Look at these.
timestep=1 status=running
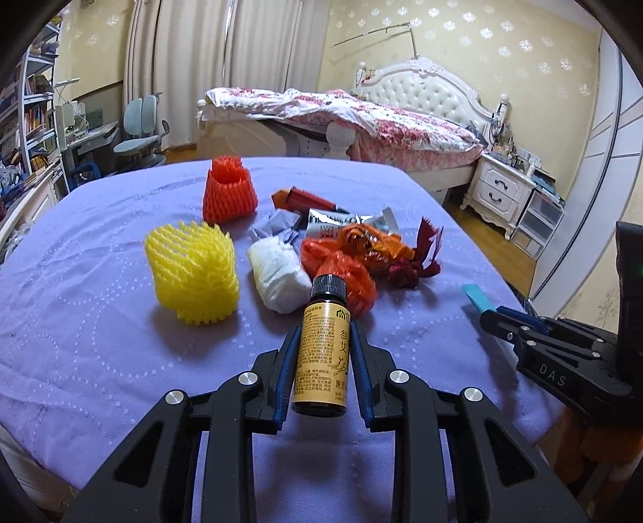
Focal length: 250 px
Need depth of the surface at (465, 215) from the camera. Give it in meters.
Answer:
The camera is 1.79 meters from the surface at (465, 215).
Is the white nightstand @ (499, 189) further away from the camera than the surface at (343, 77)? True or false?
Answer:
False
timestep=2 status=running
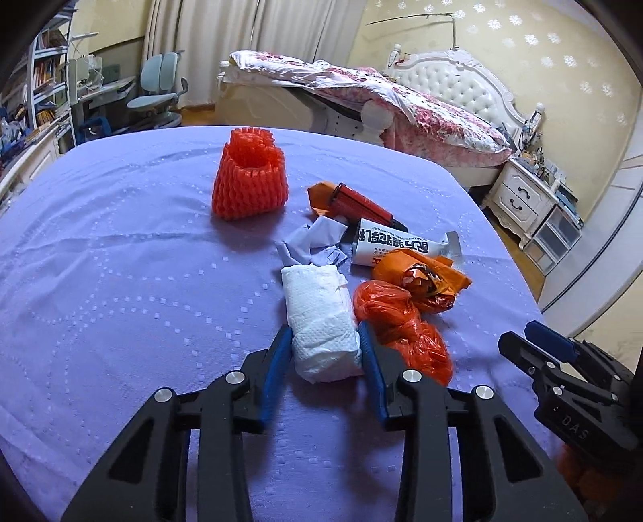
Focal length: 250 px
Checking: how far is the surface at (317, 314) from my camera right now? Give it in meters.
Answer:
Depth: 0.11 meters.
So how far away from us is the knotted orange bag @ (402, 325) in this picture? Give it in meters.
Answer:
About 0.11 meters from the camera.
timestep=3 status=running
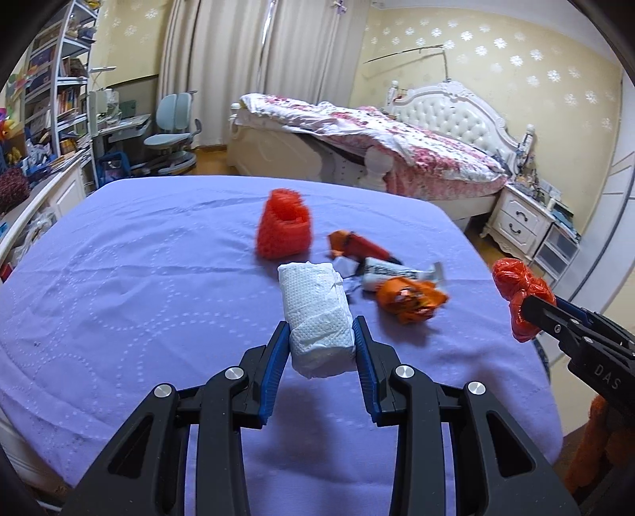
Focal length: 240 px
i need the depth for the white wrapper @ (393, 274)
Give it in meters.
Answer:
Somewhere near 0.24 meters.
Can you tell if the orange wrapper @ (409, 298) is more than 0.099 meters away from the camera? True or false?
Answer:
True
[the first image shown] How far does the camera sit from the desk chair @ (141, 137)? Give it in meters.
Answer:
It's about 1.60 meters away.
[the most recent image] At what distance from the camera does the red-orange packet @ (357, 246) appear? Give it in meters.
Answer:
It's roughly 0.26 meters from the lens.
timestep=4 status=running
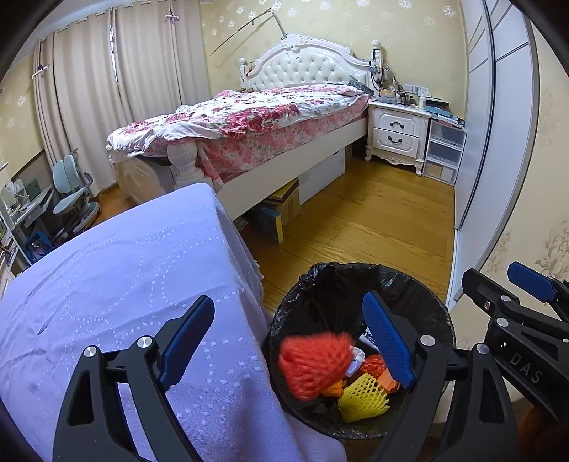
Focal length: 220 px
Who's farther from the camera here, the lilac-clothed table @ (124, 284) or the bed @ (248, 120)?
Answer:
Farther: the bed
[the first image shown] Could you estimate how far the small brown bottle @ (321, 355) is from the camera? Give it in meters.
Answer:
Maybe 0.10 meters.
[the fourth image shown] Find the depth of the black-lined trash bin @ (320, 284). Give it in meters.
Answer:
The black-lined trash bin @ (320, 284) sits about 0.33 meters away.
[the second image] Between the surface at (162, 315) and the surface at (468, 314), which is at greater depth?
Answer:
Probably the surface at (468, 314).
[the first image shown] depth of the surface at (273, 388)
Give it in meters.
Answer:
Somewhere near 0.07 meters.
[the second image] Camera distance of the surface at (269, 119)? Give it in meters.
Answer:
1.05 meters or so.
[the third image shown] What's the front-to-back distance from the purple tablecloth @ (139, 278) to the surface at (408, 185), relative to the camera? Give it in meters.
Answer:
Depth difference is 0.65 meters.
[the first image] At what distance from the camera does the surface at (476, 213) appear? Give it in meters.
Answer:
It's 1.88 meters away.
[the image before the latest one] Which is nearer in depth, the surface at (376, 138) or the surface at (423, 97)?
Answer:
The surface at (376, 138) is in front.
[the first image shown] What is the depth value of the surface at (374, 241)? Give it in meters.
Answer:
I'd estimate 0.20 meters.
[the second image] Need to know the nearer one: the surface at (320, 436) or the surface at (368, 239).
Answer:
The closer one is the surface at (320, 436).
